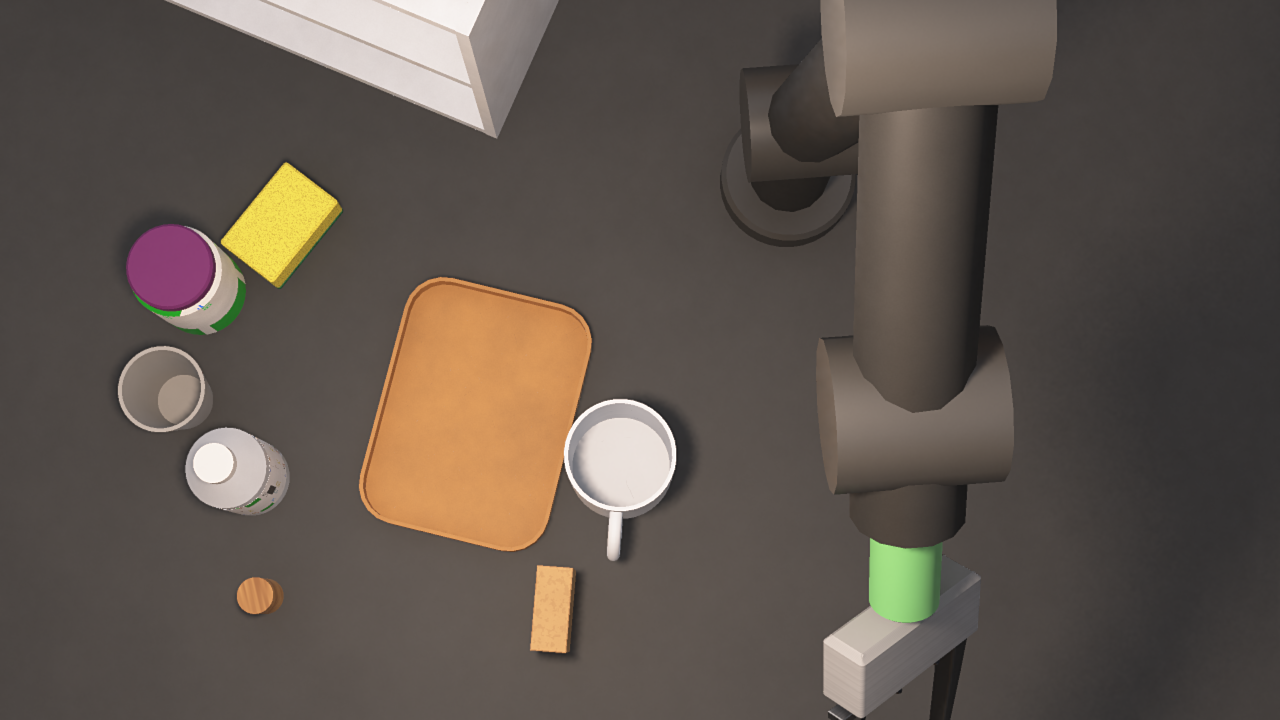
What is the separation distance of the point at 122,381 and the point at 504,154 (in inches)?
14.41

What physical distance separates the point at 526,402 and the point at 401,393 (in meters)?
0.104

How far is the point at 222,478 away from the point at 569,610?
0.283m

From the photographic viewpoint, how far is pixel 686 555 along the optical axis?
4.990 feet

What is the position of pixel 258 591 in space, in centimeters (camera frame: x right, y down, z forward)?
(-30.3, 18.4, 147.1)

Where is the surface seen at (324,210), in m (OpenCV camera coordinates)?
(-0.260, -0.123, 1.524)

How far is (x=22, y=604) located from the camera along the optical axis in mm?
1513

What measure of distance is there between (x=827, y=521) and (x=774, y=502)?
4.6 cm

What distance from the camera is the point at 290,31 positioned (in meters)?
1.572

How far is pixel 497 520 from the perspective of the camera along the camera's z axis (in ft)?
4.991

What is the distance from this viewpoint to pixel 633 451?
5.016ft

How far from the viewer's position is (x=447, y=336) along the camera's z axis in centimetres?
154.3

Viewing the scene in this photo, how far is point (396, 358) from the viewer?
60.27 inches

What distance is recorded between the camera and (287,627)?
59.50 inches
